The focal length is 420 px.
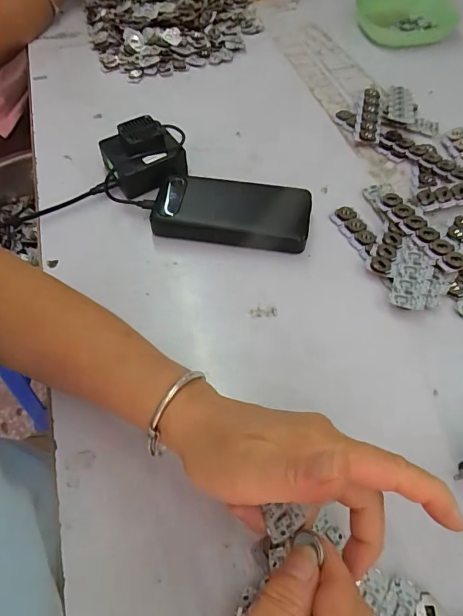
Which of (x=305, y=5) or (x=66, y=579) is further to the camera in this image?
(x=305, y=5)

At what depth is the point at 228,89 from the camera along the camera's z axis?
575 mm

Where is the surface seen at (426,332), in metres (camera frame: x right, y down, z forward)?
(0.169, 0.021, 0.376)

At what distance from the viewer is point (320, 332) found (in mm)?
377

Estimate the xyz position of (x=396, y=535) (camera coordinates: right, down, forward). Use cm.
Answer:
(10.9, 15.2, 28.9)

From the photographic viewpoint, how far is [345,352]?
369mm

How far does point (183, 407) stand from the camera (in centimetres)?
23.8

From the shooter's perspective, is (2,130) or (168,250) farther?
(2,130)

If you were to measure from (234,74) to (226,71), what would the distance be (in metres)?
0.014

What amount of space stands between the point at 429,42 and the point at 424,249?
1.449ft

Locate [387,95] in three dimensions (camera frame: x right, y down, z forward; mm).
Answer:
(205, -281, 563)

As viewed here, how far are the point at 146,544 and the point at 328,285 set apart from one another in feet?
0.854

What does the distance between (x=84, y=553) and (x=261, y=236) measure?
29.8cm

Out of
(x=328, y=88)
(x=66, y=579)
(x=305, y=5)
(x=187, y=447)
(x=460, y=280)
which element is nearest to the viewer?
(x=187, y=447)

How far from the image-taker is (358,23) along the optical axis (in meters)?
0.686

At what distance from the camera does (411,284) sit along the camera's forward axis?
390 millimetres

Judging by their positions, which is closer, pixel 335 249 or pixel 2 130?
pixel 335 249

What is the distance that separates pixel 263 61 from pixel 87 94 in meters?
0.261

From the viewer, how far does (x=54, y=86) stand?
0.592 m

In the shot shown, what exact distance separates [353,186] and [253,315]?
0.676ft

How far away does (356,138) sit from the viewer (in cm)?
51.6

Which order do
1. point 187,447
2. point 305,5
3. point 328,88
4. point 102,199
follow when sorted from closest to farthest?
1. point 187,447
2. point 102,199
3. point 328,88
4. point 305,5

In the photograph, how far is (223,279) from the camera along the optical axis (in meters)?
0.408
